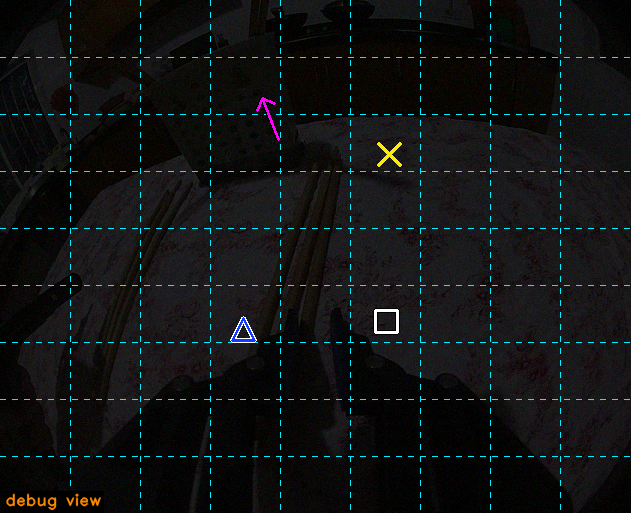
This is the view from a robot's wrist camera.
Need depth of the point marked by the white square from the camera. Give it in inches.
Looks like 5.0 in.
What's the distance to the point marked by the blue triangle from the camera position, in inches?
The camera is 5.5 in from the point marked by the blue triangle.
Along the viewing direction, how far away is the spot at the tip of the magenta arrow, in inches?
About 7.1 in from the camera.
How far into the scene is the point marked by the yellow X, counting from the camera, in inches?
Around 8.9 in.
